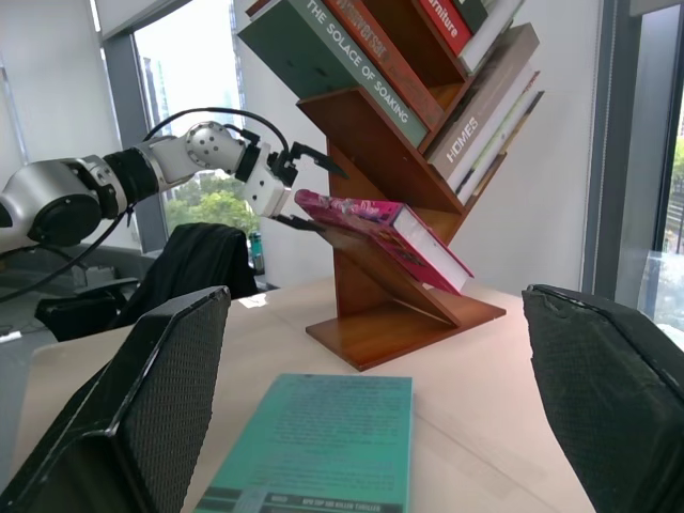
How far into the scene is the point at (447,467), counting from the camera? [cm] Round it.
36 centimeters.
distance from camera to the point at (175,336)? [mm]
74 millimeters.
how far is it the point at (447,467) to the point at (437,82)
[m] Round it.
0.47 meters.
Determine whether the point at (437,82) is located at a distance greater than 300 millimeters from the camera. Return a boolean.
True
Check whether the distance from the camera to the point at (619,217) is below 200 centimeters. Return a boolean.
True
